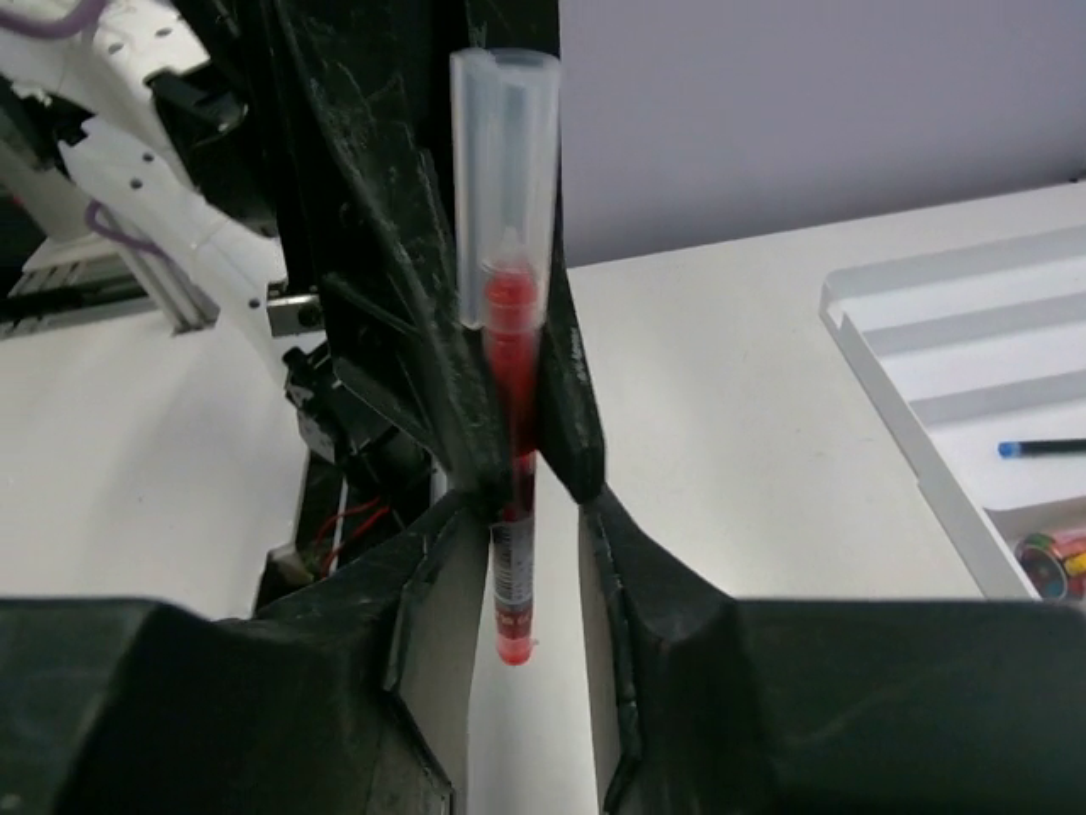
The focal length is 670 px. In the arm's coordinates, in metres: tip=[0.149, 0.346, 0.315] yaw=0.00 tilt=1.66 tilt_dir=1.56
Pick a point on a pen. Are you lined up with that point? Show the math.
Pen: pixel (503, 89)
Spot straight below the gripper: (531, 488)
Offset right in the picture ≈ 0.011 m (measured in the arm's xy plane; from this camera angle, the point appears left of the landing spot)
Offset up in the picture ≈ -0.003 m
Picture right, in the arm's axes = (cos(yaw), sin(yaw)) = (cos(0.00), sin(0.00)) = (1.000, 0.000)
Picture up, in the arm's axes = (-sin(yaw), cos(yaw)) = (0.000, 1.000)
Move = offset right * picture right + offset up * picture up = 0.011 * (1.000, 0.000) + (-0.003) * (0.000, 1.000) = (0.011, -0.003) m
New position = tip + move = (0.149, 0.346) + (0.011, -0.003) = (0.160, 0.343) m
Distance to move = sqrt(0.011^2 + (-0.003)^2) = 0.011 m
Lined up (within 0.02 m)? 0.011 < 0.02, so yes
